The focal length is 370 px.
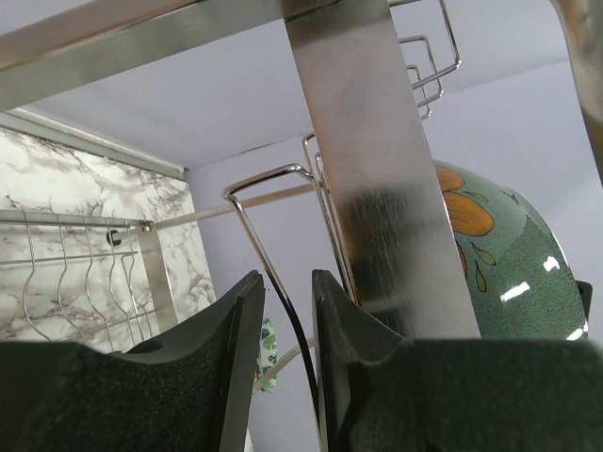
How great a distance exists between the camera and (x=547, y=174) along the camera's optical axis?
0.742 m

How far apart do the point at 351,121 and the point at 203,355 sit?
0.105 meters

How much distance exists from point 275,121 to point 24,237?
47.4 centimetres

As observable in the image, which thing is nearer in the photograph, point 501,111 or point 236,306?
point 236,306

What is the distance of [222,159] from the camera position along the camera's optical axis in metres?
0.874

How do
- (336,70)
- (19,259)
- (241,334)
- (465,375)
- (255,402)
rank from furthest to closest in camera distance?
(255,402) → (19,259) → (336,70) → (241,334) → (465,375)

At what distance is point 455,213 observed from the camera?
16.4cm

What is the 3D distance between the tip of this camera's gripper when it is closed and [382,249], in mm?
40

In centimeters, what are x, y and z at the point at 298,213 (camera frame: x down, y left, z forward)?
(-4.0, 1.6, 84.3)

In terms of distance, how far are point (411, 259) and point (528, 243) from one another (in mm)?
59

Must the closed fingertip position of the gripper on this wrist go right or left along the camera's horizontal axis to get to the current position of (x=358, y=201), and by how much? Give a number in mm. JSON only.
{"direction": "right", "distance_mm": 28}

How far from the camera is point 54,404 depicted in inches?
1.21

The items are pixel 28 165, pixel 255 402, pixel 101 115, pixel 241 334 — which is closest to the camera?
pixel 241 334

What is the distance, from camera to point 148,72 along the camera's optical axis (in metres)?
0.454

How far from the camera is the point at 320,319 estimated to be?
0.321 ft

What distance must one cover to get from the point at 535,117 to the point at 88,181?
83.2 cm

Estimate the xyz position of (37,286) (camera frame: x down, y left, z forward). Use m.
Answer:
(0.060, 0.286, 0.390)

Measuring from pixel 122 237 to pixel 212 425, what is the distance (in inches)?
21.73

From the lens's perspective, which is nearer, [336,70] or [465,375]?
[465,375]

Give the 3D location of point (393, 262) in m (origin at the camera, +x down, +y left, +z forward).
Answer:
(0.012, -0.034, 0.141)

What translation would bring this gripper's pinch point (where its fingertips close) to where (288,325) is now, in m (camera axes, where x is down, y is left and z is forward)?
(0.194, 0.030, 0.683)

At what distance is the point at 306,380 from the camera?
0.829 metres

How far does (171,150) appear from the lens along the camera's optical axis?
2.365 feet

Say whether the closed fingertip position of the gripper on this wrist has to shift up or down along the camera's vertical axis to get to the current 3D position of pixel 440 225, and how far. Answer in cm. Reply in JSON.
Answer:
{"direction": "up", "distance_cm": 2.1}

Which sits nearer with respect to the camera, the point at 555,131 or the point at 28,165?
the point at 28,165

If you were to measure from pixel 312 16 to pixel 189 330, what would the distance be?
4.84 inches

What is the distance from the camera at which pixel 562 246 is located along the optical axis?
730 millimetres
